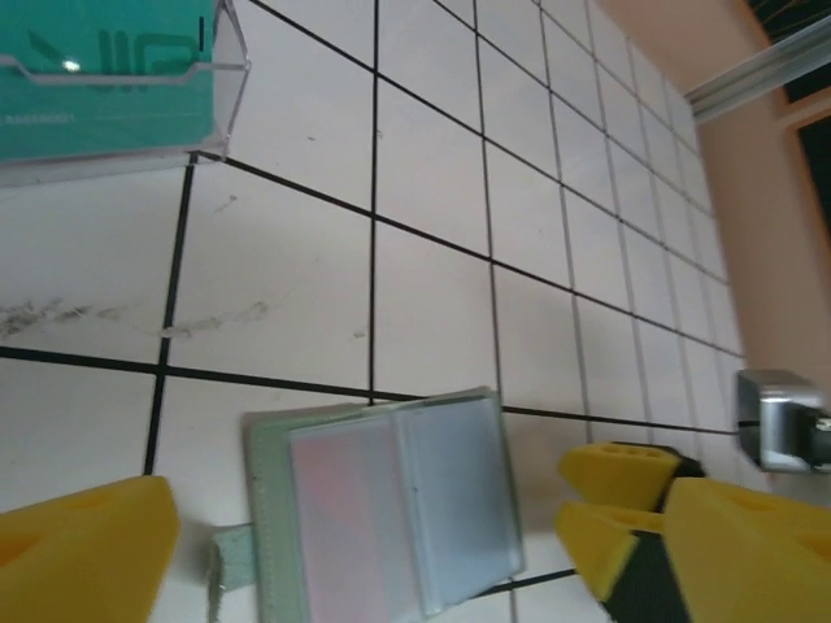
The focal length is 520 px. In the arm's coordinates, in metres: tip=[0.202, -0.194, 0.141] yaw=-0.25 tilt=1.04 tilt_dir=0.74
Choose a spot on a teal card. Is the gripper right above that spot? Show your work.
Teal card: at (68, 38)
Spot straight below the gripper: (169, 497)
Error right in the image ≈ -0.067 m
Error up in the image ≈ 0.136 m
Image right, in the arm's axes = (cos(yaw), sin(yaw)) = (cos(-0.25), sin(-0.25)) = (0.969, -0.247)
Image up, in the arm's axes = (-sin(yaw), cos(yaw)) = (0.247, 0.969)
Move = error right × image right + error up × image up = -0.067 × (0.969, -0.247) + 0.136 × (0.247, 0.969) = (-0.031, 0.148) m
Target = tip + move = (0.202, -0.194) + (-0.031, 0.148) = (0.171, -0.046) m
Distance to move = √((-0.031)² + 0.148²) = 0.151 m
Lined up (within 0.02 m)? 0.151 ≥ 0.02, so no
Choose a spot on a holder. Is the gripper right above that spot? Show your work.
Holder: at (162, 110)
Spot straight below the gripper: (169, 497)
Error right in the image ≈ -0.034 m
Error up in the image ≈ 0.136 m
Image right, in the arm's axes = (cos(yaw), sin(yaw)) = (cos(-0.25), sin(-0.25)) = (0.969, -0.247)
Image up, in the arm's axes = (-sin(yaw), cos(yaw)) = (0.247, 0.969)
Move = error right × image right + error up × image up = -0.034 × (0.969, -0.247) + 0.136 × (0.247, 0.969) = (0.001, 0.140) m
Target = tip + move = (0.202, -0.194) + (0.001, 0.140) = (0.203, -0.054) m
Distance to move = √(0.001² + 0.140²) = 0.140 m
Lined up (within 0.02 m)? 0.140 ≥ 0.02, so no
